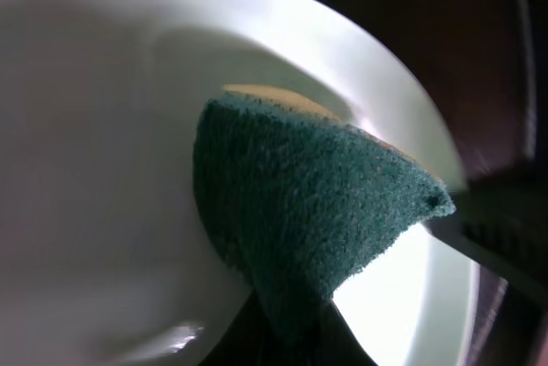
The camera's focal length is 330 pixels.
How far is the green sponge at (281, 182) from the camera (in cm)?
8.0
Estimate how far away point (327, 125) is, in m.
0.076
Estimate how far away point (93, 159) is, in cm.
8.5
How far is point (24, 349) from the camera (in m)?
0.082
